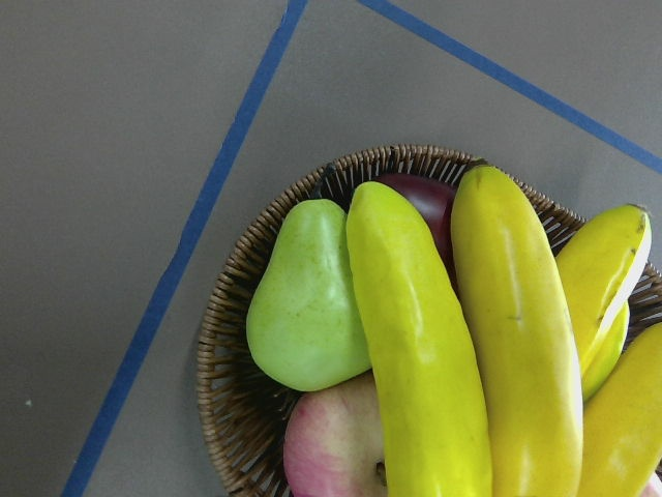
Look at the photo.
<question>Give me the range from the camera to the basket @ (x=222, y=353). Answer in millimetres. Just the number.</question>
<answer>243</answer>
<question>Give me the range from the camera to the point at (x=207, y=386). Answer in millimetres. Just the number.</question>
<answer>230</answer>
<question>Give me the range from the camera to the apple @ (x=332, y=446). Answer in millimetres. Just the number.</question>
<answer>212</answer>
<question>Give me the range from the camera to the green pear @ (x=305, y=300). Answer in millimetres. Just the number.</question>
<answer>212</answer>
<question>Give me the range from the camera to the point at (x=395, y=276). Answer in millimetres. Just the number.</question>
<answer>191</answer>
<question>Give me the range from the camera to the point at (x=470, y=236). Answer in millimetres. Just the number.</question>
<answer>211</answer>
